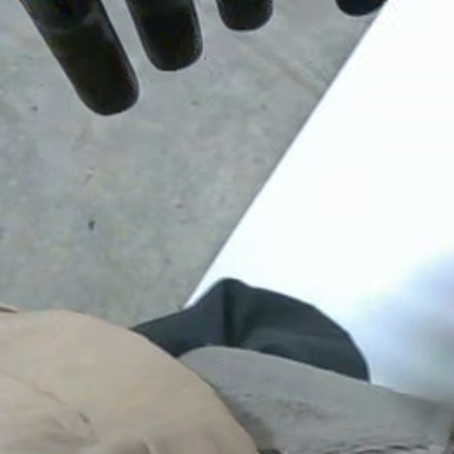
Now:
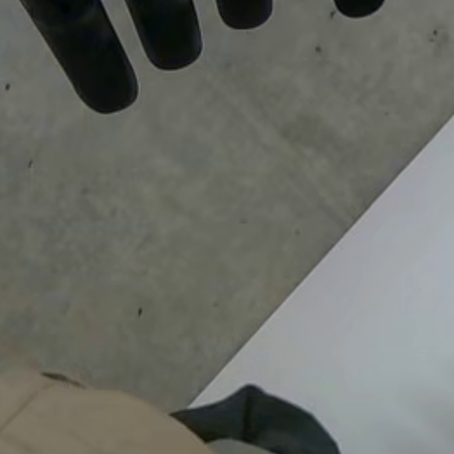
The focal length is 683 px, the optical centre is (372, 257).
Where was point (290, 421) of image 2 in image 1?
[285, 316]
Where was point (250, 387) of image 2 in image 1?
[227, 281]
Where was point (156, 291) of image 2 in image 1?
[108, 199]
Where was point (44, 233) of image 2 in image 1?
out of view
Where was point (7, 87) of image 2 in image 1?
out of view
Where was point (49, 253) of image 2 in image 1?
out of view
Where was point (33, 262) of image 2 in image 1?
out of view
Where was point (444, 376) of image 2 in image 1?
out of view
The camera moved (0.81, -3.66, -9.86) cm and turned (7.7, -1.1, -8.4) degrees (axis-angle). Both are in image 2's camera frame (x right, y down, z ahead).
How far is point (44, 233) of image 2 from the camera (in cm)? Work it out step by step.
Match in image 1: out of view, so can't triangulate
Estimated depth ≈ 60.9 cm
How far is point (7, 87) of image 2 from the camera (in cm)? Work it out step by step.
Match in image 1: out of view, so can't triangulate
Estimated depth ≈ 58.4 cm
